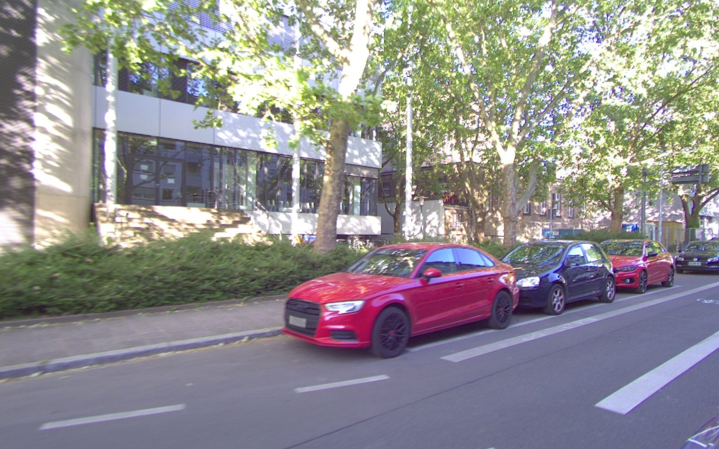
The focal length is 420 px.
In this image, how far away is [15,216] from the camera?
40.9ft

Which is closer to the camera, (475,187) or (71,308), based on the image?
(71,308)

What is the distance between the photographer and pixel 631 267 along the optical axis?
11545 millimetres

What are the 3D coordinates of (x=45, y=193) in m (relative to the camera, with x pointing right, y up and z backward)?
(-9.52, 0.90, -12.89)

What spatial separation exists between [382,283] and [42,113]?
12.9 metres

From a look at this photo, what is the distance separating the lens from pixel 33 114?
12.7m

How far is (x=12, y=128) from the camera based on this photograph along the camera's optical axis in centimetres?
1241

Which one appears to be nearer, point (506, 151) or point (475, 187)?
point (506, 151)

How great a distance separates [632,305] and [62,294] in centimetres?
1091

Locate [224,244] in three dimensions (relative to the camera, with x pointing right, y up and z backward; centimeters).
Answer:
(-308, -43, -967)

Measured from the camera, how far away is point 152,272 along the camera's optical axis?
7702 mm

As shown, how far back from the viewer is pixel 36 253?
24.5 feet

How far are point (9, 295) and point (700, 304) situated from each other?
13151mm

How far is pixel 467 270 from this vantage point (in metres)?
6.53

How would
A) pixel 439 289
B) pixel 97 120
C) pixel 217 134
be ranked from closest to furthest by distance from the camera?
pixel 439 289 < pixel 97 120 < pixel 217 134

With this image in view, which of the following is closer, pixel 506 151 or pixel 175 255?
pixel 175 255

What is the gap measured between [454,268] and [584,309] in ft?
13.5

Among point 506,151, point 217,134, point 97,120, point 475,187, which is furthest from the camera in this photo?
point 475,187

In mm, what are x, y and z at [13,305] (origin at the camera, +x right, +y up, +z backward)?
(-5082, -1146, -6244)

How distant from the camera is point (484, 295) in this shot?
6.66m

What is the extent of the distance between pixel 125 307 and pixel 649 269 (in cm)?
1308

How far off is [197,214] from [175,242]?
7368 mm

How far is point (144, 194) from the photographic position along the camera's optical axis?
1054 inches
